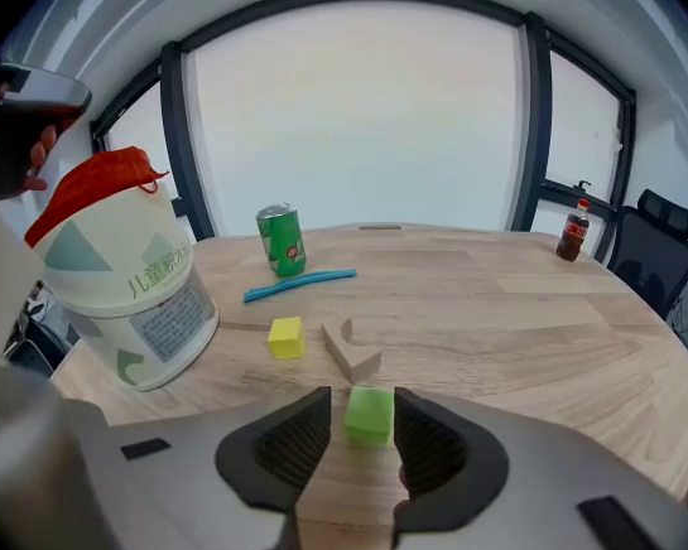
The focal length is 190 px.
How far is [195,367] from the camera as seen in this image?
0.175 meters

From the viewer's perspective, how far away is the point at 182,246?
0.621 ft

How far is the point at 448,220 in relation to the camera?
0.839 meters

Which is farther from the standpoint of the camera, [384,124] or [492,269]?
[384,124]

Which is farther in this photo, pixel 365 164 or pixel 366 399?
pixel 365 164

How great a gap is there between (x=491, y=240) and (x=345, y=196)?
2.066 ft

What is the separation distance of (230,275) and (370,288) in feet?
0.940

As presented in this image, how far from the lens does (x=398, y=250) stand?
1.270 feet

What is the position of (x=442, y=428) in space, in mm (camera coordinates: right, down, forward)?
(38, 59, 54)

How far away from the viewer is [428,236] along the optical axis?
17.71 inches

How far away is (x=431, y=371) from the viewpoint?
15.1 cm

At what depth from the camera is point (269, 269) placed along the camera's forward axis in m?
0.368

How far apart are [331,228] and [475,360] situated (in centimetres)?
49.6

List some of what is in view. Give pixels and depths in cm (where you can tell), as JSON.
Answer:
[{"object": "container", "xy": [130, 298]}, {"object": "yellow block", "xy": [287, 338], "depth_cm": 16.8}, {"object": "green block", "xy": [369, 415], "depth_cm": 10.0}, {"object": "notched wooden block", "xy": [350, 351], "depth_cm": 15.0}]

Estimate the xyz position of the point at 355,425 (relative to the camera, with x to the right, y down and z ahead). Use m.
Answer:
(0.006, 0.092, 0.096)

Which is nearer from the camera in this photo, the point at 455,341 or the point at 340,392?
the point at 340,392

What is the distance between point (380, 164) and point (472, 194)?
0.452m

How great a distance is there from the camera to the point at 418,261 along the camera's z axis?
1.106 feet
